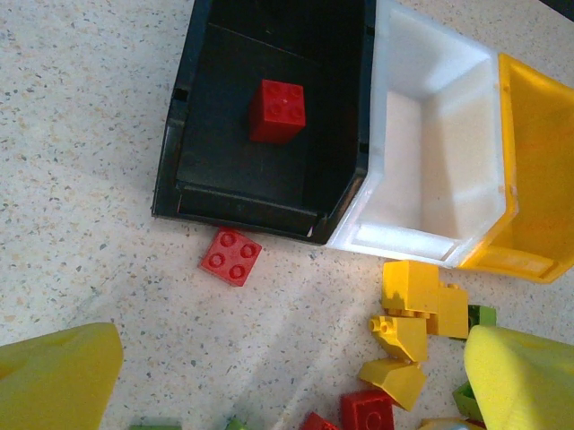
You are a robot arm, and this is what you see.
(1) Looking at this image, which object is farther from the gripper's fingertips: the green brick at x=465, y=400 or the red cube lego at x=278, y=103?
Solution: The green brick.
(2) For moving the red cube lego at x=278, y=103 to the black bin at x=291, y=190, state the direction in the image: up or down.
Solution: Down.
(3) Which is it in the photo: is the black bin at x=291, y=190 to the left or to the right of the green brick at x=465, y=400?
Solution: Left.
